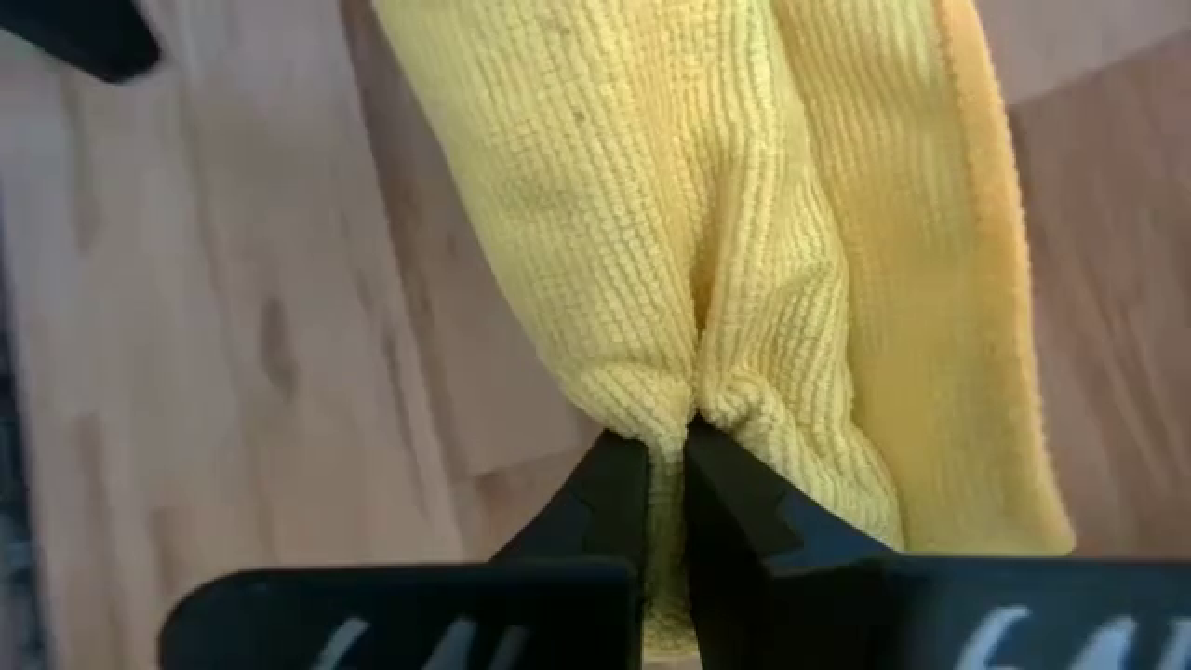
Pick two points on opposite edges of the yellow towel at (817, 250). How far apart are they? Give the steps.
Real size ~ 7.7 cm
Edge pixels: (525, 329), (1018, 196)
Apparent size = sqrt((1018 - 525)**2 + (329 - 196)**2) = 511 px
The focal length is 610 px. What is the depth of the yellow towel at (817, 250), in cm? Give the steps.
Distance from the camera = focal length * real size / apparent size = 610 * 7.7 / 511 = 9.2 cm
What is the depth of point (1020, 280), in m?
0.086
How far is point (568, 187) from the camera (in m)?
0.097
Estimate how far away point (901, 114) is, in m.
0.093
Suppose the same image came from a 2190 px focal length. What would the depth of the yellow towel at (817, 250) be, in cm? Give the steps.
Distance from the camera = focal length * real size / apparent size = 2190 * 7.7 / 511 = 33.0 cm
